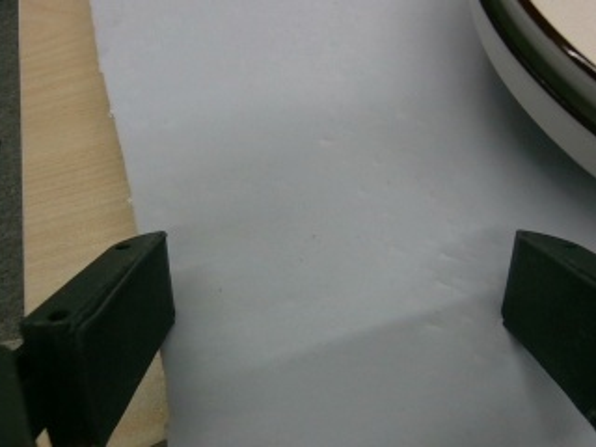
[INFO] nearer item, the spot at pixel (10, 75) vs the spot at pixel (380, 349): The spot at pixel (380, 349).
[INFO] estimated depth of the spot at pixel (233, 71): 0.13 m.
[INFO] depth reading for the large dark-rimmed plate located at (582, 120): 0.08 m.
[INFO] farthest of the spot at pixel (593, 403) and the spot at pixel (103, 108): The spot at pixel (103, 108).
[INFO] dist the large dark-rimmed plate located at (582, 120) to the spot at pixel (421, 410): 0.07 m.
